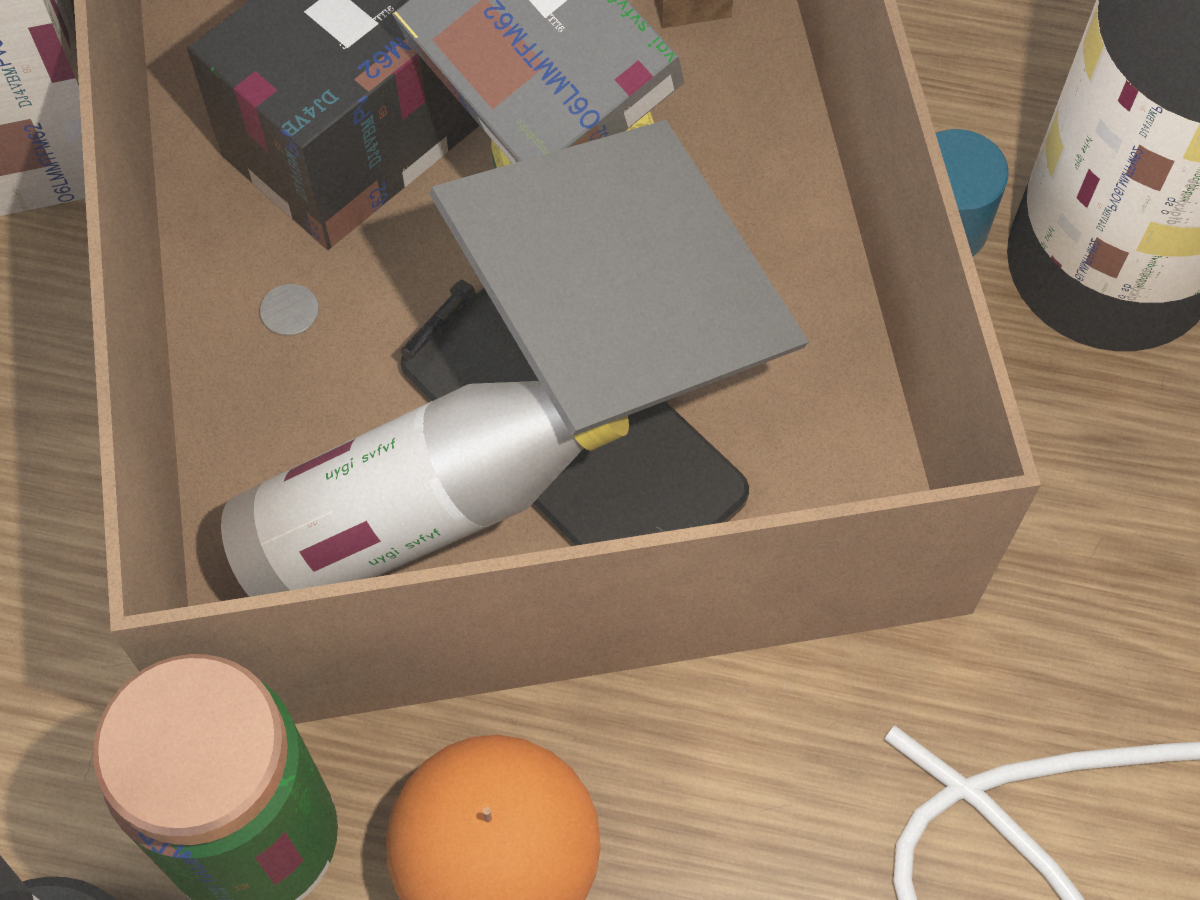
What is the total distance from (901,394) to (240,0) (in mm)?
347

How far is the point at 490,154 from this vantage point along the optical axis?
2.588 feet

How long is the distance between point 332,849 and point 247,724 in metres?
0.11

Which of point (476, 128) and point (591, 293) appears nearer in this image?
point (591, 293)

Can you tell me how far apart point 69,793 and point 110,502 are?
141 mm

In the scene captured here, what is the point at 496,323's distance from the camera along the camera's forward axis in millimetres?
743

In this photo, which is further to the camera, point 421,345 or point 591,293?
point 421,345

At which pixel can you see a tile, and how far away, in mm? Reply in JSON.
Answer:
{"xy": [617, 273], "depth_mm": 645}

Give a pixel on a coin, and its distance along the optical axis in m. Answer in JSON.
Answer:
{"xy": [289, 310], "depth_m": 0.753}

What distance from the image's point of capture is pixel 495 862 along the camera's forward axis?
23.41 inches

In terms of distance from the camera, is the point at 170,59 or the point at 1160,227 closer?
the point at 1160,227

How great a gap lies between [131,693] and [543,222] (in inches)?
8.46

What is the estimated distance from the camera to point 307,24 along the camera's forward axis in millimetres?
725

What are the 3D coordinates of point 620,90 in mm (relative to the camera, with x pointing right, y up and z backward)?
(8, 133, -677)

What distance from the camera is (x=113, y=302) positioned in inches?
25.19

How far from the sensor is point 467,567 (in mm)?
581

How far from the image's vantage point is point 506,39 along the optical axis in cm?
68.7

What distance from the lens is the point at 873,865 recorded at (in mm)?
660

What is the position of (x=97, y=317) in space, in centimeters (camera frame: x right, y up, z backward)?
(-17.0, 4.5, -62.0)
